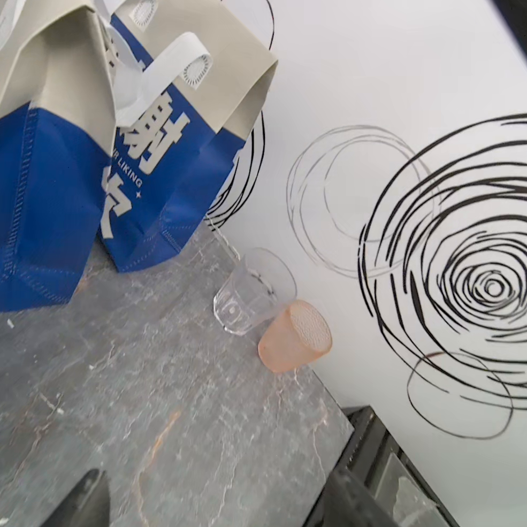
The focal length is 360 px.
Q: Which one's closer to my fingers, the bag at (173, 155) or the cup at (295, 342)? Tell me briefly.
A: The bag is the closer one.
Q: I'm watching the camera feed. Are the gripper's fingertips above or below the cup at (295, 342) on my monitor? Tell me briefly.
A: In the frame, the gripper's fingertips are below the cup at (295, 342).
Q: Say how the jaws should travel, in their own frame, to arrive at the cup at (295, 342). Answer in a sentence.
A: It's 9.8 cm to the right, 17.3 cm down and 29.7 cm forward in the gripper's frame.
